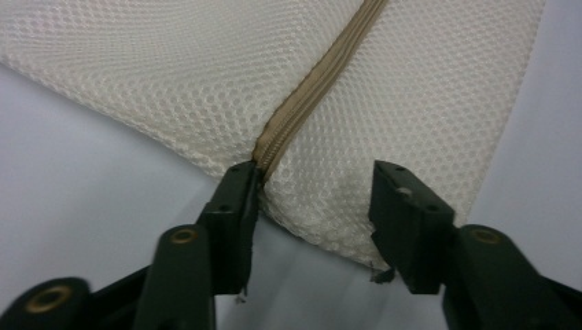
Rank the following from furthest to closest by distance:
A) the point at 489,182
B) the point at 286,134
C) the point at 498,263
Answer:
the point at 489,182 → the point at 286,134 → the point at 498,263

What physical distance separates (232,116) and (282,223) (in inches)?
1.56

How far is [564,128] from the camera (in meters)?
0.131

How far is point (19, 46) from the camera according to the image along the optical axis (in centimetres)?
12.4

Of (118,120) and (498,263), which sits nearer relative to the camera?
(498,263)

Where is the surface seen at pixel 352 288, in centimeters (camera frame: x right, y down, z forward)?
(2.0, 4.1, 9.9)

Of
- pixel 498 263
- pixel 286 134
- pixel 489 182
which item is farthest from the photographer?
pixel 489 182

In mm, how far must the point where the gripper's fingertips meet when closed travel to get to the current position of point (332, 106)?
32

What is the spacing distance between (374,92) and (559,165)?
84mm

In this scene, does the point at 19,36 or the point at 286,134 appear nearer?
the point at 286,134

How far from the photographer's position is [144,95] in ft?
0.381

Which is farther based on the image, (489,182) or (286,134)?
(489,182)

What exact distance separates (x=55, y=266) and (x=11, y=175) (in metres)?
0.042

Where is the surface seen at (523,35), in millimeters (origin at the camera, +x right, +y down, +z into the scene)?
(110, -61, 140)

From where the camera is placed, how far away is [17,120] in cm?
12.6

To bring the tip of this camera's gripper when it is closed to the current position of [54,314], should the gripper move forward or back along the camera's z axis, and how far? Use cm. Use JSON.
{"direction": "back", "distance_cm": 6.4}

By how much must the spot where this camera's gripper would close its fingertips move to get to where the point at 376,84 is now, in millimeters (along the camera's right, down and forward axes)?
(28, -43, 17)

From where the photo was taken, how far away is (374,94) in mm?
127

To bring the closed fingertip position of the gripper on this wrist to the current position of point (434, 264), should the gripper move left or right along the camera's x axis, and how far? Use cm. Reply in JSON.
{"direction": "right", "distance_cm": 2.4}

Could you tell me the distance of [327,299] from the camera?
107mm

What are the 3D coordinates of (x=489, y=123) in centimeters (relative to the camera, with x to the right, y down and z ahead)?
(7.6, -1.6, 11.3)

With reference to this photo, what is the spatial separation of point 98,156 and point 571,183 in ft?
0.642

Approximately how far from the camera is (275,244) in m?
0.099

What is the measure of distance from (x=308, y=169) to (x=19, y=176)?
0.372 ft

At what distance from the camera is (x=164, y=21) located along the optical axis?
0.145 meters

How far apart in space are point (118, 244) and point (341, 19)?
134 millimetres

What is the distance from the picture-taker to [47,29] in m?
0.131
